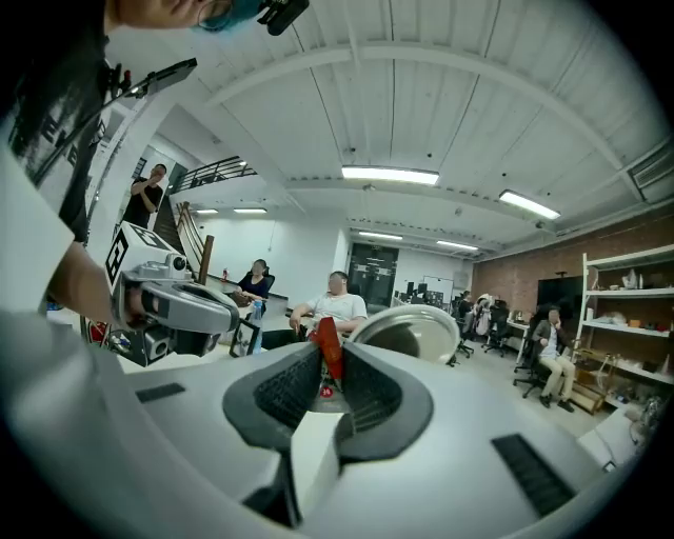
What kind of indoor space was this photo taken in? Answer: It is a large open workshop or office space with a white ceiling and long ceiling lights.
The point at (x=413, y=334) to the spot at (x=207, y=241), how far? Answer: 459 cm
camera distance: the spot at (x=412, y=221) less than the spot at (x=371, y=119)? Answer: no
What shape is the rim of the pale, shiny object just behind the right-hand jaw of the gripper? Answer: Round, appearing as an oval
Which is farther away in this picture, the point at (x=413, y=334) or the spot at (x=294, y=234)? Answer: the spot at (x=294, y=234)
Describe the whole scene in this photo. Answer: A fisheye view from a gripper shows its dark, ridged jaws around a red object, with a similar handheld device covered in square black-and-white markers on the left. Several people sit or stand around a large room with a white ceiling. There are shelves and a brick wall on the right, and a staircase on the left.
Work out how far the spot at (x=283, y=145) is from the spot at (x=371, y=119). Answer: 136 cm
